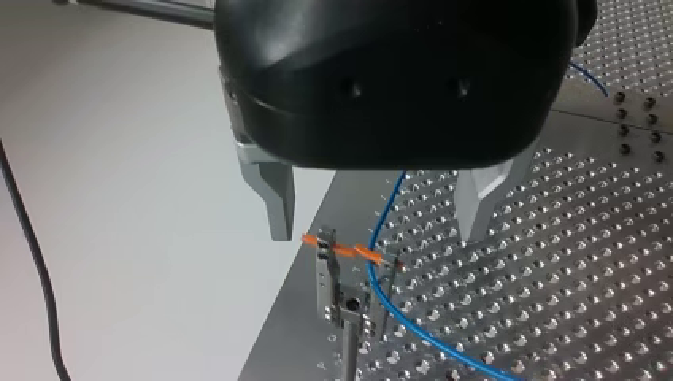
The real-world distance between the clip @ (327, 246) and the spot at (313, 281) is approximately 7.3 inches.
The clip @ (327, 246) sits 7.3 inches from the camera.
The camera's distance to the spot at (57, 277) comes out to 14.3 inches.
The camera is separated from the spot at (556, 356) by 12.9 inches.
Of the spot at (313, 281) and the spot at (607, 157), the more remote from the camera is the spot at (607, 157).
